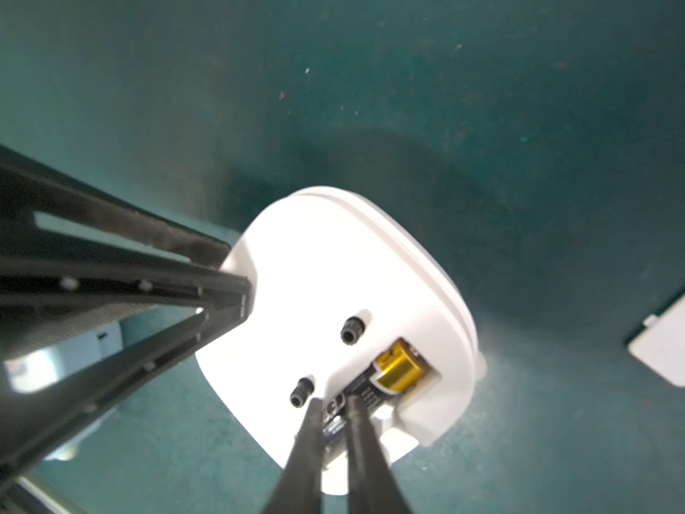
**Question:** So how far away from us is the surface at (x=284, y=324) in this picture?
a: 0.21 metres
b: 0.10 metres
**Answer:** b

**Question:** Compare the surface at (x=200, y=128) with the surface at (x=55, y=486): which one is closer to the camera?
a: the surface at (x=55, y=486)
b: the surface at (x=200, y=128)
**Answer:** b

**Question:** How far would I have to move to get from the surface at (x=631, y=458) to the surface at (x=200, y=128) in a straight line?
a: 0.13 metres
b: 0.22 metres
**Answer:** b

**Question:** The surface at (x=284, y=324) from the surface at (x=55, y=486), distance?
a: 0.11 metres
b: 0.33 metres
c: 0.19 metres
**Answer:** b

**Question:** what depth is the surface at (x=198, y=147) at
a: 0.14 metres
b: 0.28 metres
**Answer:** a

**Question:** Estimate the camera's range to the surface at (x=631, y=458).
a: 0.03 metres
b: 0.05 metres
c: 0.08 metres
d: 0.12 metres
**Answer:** d

